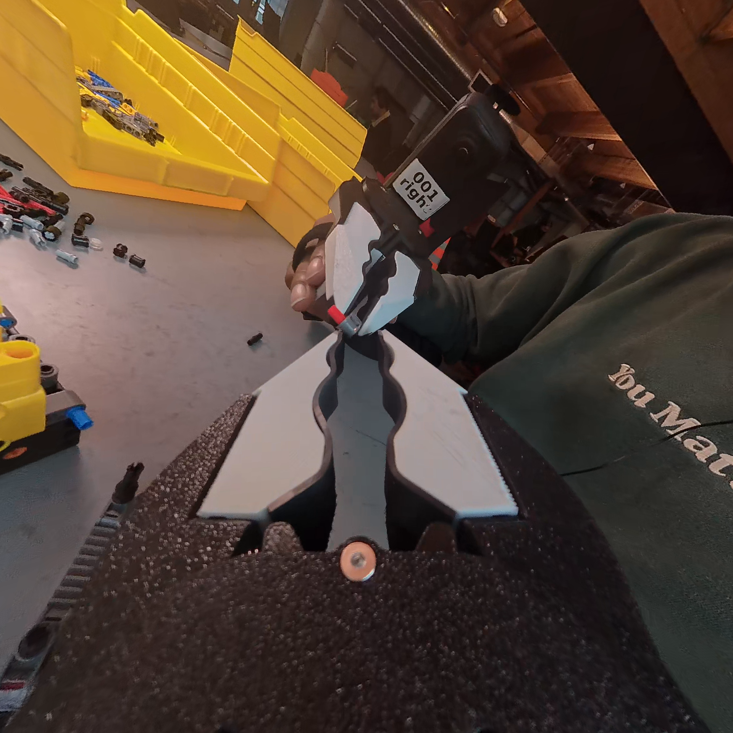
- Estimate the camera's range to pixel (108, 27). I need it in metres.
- ~0.384 metres
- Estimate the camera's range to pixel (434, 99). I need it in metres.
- ~4.719 metres
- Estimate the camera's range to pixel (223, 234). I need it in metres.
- ~0.342 metres
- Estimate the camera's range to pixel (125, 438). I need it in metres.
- ~0.150 metres
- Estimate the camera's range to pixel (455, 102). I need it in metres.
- ~4.716 metres
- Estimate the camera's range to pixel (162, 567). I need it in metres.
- ~0.055 metres
